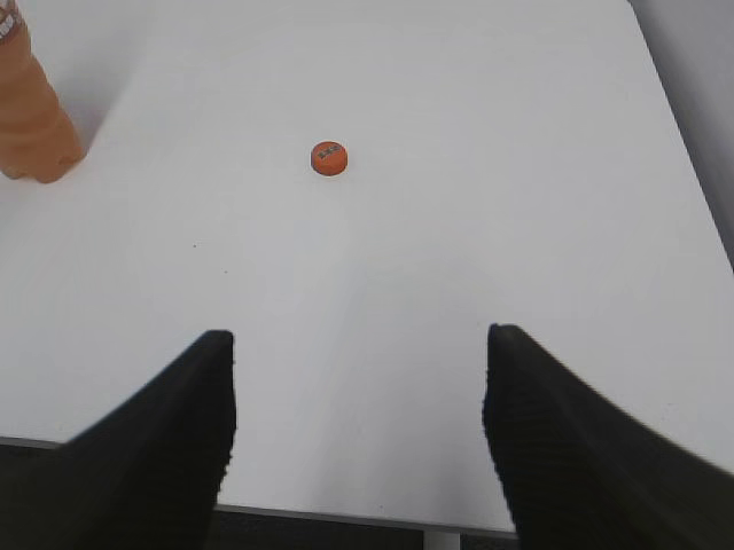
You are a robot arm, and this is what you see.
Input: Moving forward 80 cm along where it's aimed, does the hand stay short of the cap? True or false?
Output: False
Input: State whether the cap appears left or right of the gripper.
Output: I'm going with left.
